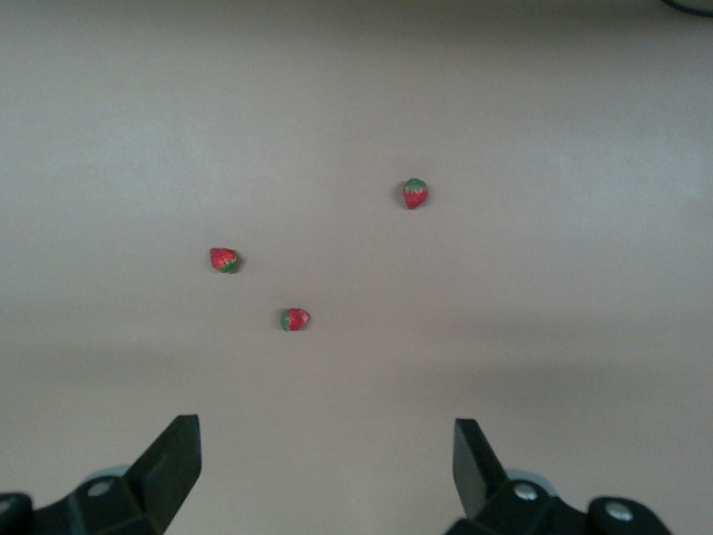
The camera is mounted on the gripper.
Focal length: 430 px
depth to the surface at (81,336) - 596 mm
dist the surface at (582,327) to the surface at (56,256) - 729 mm
the surface at (60,27) depth from viewpoint - 553 mm
measured depth of the surface at (196,493) - 615 mm
sensor-to-surface at (32,140) distance - 569 mm
depth to the surface at (582,327) - 592 mm
